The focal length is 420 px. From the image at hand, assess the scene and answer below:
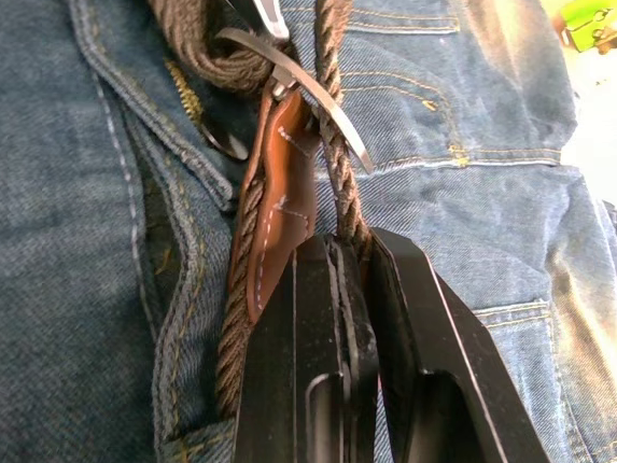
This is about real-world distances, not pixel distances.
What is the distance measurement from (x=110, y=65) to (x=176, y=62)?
0.02 m

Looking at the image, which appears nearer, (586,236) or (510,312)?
(510,312)

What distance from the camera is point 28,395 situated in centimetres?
7.4

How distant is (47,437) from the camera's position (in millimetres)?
74

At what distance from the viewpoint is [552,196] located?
28.2cm

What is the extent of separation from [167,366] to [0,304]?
0.105 feet

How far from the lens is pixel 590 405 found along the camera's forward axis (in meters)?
0.25

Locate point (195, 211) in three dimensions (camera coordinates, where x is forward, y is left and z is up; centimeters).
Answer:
(9.9, 2.7, 0.5)

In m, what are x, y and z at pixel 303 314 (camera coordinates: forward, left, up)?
(0.066, 0.001, -0.013)

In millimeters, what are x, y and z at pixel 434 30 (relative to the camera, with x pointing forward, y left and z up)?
(253, -77, 123)

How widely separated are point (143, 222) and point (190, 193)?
0.01 m

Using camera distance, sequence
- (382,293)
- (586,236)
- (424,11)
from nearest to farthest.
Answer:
(382,293), (424,11), (586,236)

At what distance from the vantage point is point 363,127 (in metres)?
0.16

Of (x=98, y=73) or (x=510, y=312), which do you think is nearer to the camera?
(x=98, y=73)

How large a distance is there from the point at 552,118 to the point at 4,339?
34.7 centimetres

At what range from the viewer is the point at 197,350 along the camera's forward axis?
90 millimetres

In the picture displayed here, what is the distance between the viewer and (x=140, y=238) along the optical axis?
9.3 cm

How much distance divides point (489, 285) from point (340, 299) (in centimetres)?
16.6

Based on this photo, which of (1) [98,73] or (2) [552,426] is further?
(2) [552,426]

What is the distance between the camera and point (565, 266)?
0.29 metres

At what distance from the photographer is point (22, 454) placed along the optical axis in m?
0.07

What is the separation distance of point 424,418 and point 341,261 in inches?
1.35

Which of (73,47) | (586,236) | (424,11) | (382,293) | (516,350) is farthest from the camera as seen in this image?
(586,236)
